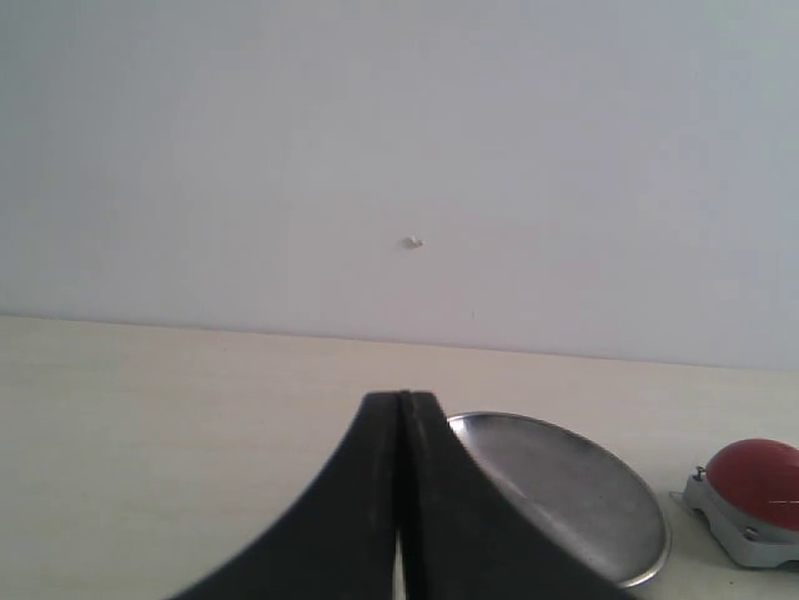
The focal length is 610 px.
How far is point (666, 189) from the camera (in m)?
0.703
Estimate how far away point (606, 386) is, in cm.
70.3
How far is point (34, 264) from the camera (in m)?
0.637
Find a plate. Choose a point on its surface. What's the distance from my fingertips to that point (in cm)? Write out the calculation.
Where the fingertips would meet: at (405, 436), depth ≈ 12.0 cm
Plate: at (568, 481), depth ≈ 51.8 cm
Forward = object depth - fingertip depth = 51.8 - 12.0 = 39.8 cm
Right of the fingertips ≈ 14.2 cm
Down from the fingertips ≈ 14.4 cm
Total distance = √(forward² + right² + down²) = √(39.8² + 14.2² + 14.4²) = 44.6 cm
